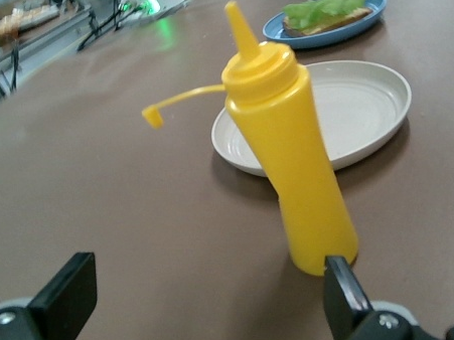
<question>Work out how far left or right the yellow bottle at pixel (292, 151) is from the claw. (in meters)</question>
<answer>0.038 meters to the right.</answer>
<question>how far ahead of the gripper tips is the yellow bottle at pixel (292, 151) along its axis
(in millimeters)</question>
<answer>37 millimeters more.</answer>
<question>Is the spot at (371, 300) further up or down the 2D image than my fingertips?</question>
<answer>In the 2D image, the spot at (371, 300) appears further down.</answer>
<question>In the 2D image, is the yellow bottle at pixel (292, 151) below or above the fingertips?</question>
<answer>The yellow bottle at pixel (292, 151) appears above the fingertips in the 2D image.</answer>
